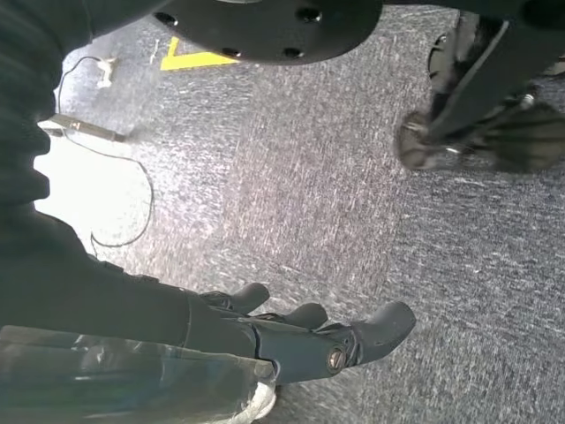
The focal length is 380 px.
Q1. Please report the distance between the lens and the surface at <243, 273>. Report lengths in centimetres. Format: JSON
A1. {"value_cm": 88.3}

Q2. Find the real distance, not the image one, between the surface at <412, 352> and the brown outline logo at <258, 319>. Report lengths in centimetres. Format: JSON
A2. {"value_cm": null}

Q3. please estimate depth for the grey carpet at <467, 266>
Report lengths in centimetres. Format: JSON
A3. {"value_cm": 55.3}

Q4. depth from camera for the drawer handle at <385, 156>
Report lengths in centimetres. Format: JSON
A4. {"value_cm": null}

